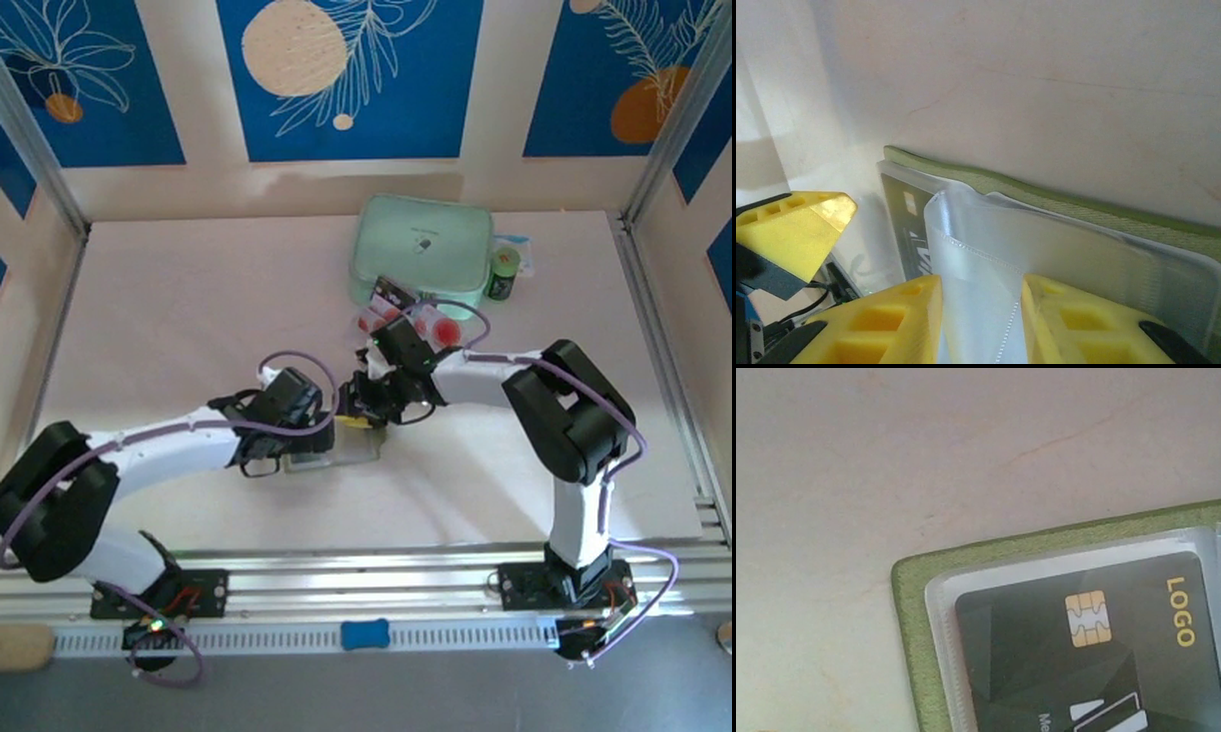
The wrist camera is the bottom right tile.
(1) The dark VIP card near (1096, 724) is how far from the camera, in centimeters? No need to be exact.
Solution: 11 cm
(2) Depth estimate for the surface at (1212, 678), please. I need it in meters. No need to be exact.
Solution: 0.11 m
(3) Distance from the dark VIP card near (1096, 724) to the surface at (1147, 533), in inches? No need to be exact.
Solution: 2 in
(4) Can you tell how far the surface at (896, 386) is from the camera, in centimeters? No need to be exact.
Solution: 12 cm
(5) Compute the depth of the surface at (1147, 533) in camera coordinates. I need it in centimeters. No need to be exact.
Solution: 12 cm
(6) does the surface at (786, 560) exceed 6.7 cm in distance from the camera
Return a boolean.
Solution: true
